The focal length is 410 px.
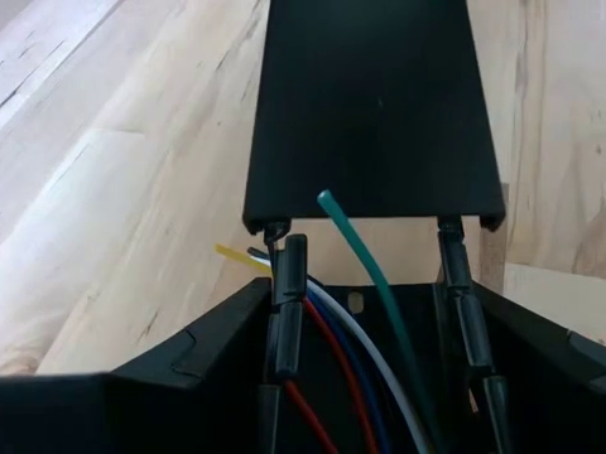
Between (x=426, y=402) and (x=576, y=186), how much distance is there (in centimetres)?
8.9

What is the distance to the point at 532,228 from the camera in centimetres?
12.3

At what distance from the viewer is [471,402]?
8.1 cm

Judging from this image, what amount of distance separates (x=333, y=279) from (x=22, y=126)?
15.8 cm

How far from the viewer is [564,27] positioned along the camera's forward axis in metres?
0.17

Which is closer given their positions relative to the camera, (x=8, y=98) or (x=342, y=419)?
(x=342, y=419)

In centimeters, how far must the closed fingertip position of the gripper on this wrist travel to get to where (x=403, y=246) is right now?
2.6

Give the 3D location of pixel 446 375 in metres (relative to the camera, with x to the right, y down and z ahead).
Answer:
(0.035, 0.036, 0.096)

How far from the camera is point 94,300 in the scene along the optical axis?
0.443ft

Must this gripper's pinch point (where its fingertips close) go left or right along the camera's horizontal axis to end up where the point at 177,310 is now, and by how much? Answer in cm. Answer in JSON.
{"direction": "left", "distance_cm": 5.6}

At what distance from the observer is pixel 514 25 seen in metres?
0.17

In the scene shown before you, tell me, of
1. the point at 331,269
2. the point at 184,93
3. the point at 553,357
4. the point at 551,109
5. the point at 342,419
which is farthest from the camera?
the point at 184,93

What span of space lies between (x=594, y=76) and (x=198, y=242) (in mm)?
163

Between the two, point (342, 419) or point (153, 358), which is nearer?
point (153, 358)

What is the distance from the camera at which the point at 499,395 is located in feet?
0.24

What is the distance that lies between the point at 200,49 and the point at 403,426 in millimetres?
181

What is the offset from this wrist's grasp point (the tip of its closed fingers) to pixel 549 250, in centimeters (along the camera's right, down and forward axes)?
(5.7, -1.3, 1.0)

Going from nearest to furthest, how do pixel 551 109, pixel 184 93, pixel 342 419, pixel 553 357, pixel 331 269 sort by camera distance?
pixel 553 357, pixel 342 419, pixel 331 269, pixel 551 109, pixel 184 93

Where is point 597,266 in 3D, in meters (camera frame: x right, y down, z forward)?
(0.087, 0.012, 0.113)

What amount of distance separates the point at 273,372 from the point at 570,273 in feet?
0.30

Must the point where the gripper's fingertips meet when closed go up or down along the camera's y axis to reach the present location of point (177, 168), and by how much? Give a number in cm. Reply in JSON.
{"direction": "up", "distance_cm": 4.3}

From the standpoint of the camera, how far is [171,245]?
0.464 ft

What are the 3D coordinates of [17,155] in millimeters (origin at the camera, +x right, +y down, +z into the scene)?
(-118, -30, 177)

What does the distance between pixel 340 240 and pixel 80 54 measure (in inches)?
6.72

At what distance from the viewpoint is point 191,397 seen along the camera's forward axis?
5.6 cm

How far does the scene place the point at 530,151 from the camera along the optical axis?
0.454 feet
